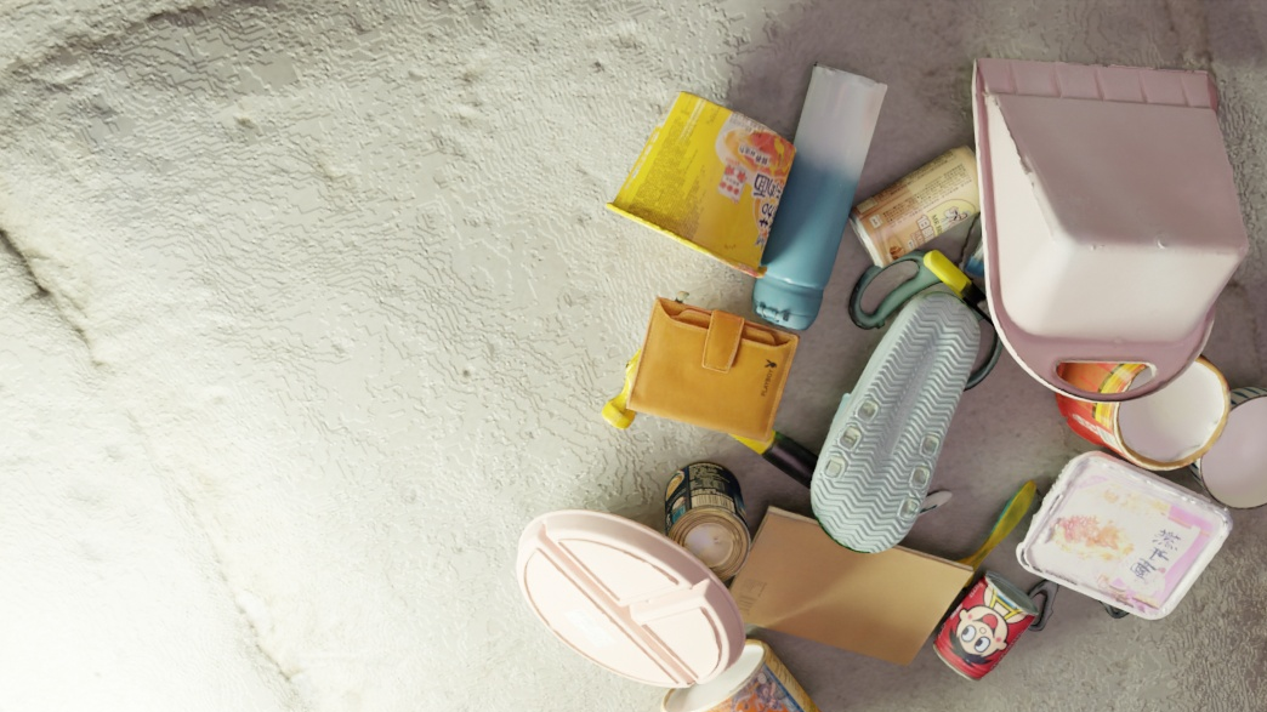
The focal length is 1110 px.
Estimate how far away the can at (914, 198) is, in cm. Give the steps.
Edge pixels: (857, 239), (977, 173)
True span ~ 11.7 cm
Span in pixels = sqrt((977 - 857)**2 + (239 - 173)**2) = 137 px
Depth = focal length * true span / span in pixels = 1110 * 11.7 / 137 = 94.8 cm
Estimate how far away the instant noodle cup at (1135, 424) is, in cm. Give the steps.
Edge pixels: (1058, 409), (1231, 399)
True span ~ 15.8 cm
Span in pixels = sqrt((1231 - 1058)**2 + (409 - 399)**2) = 173 px
Depth = focal length * true span / span in pixels = 1110 * 15.8 / 173 = 101.4 cm
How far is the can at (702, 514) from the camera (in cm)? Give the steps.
Edge pixels: (717, 463), (718, 578)
True span ~ 10.5 cm
Span in pixels = sqrt((718 - 717)**2 + (578 - 463)**2) = 115 px
Depth = focal length * true span / span in pixels = 1110 * 10.5 / 115 = 101.3 cm
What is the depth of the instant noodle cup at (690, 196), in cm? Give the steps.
Edge pixels: (607, 202), (762, 274)
True span ~ 13.9 cm
Span in pixels = sqrt((762 - 607)**2 + (274 - 202)**2) = 171 px
Depth = focal length * true span / span in pixels = 1110 * 13.9 / 171 = 90.2 cm
